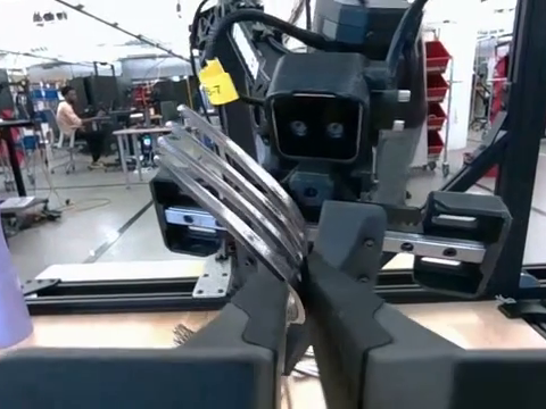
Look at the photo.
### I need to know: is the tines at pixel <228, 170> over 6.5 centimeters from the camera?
yes

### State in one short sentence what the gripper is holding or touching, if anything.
The gripper is holding a shiny metal fork.

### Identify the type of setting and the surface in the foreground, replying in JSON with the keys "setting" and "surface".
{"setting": "robotics lab or workshop", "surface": "light wood-coloured tabletop"}

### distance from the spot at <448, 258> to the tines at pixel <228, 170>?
about 13.5 centimeters

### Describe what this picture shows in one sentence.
A dark gripper holds a metal fork with its tines pointing up, in front of black robotic equipment on a light tabletop, with a person seated at a desk in the workshop behind.

